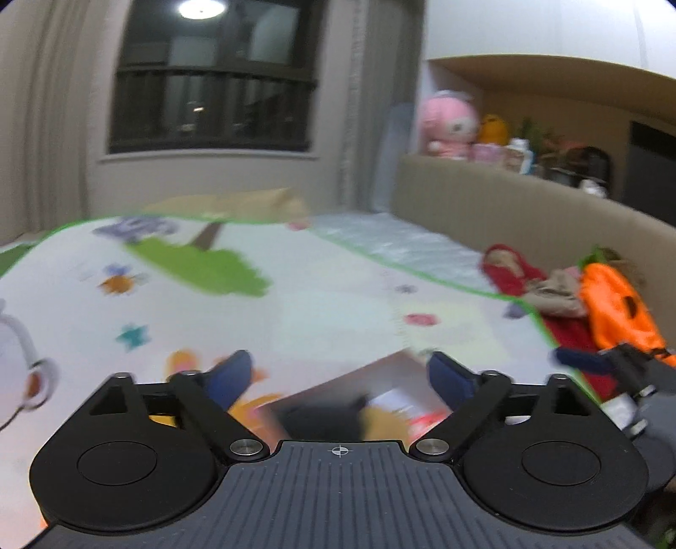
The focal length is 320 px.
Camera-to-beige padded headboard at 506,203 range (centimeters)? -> 103.6 centimeters.
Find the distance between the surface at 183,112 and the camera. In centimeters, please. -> 159.4 centimeters.
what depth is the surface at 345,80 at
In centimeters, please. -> 196.6 centimeters.
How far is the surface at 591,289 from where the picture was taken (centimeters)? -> 54.4 centimeters.
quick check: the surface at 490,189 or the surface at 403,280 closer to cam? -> The surface at 403,280.
